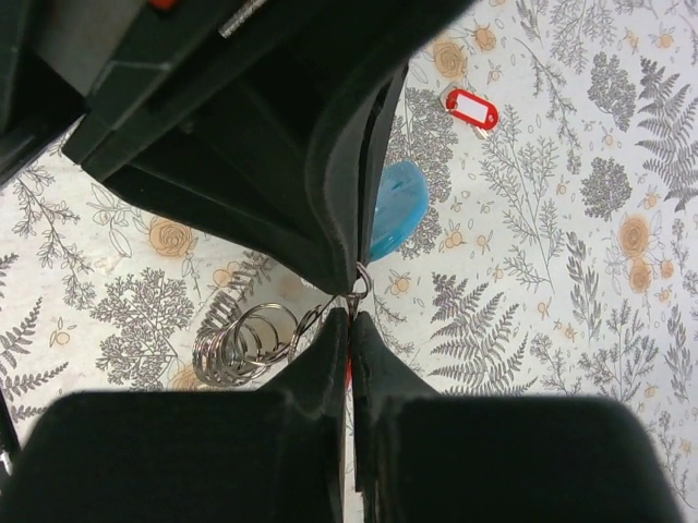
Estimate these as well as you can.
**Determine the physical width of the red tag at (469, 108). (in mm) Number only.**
22

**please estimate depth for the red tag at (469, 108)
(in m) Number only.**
0.339

